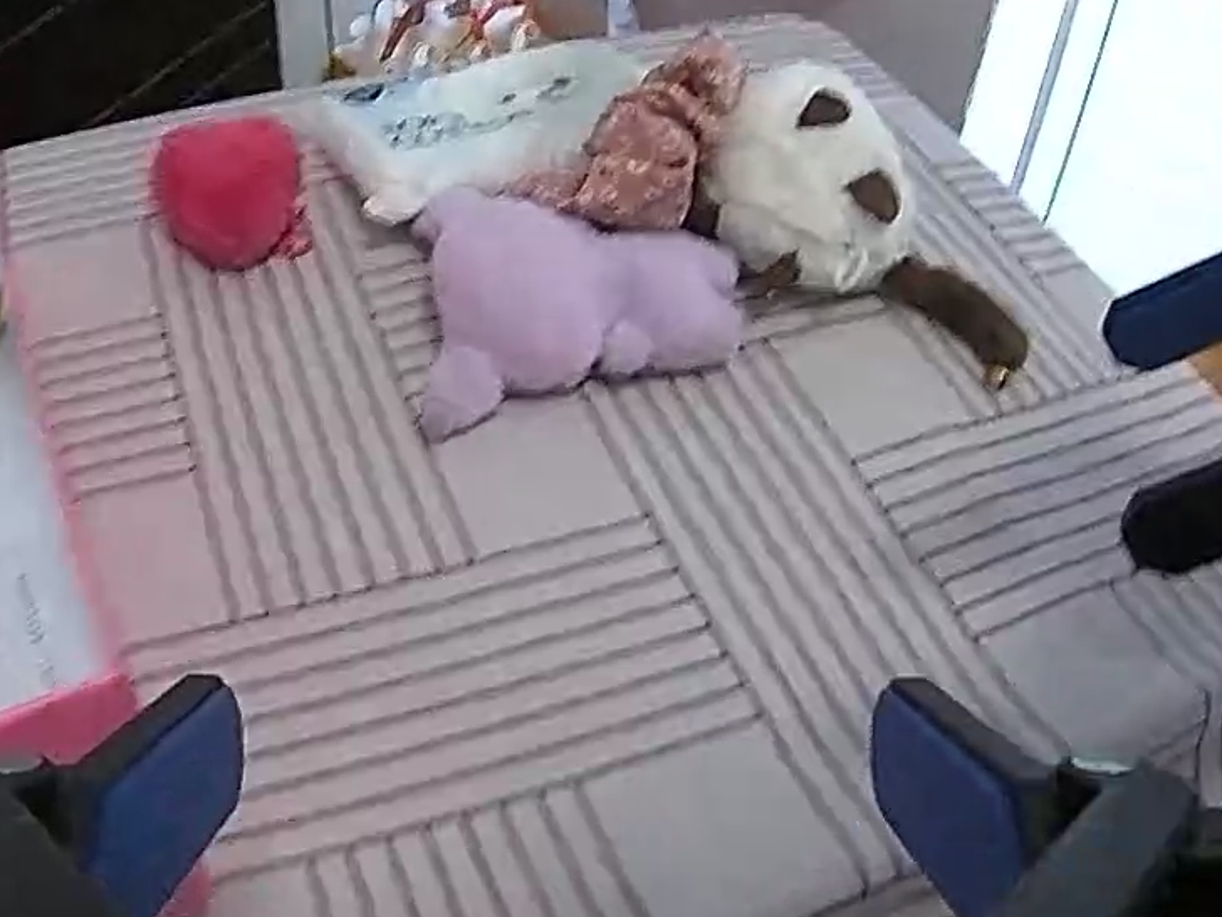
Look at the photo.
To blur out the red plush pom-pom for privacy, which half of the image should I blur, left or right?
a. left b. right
a
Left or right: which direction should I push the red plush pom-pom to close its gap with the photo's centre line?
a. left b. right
b
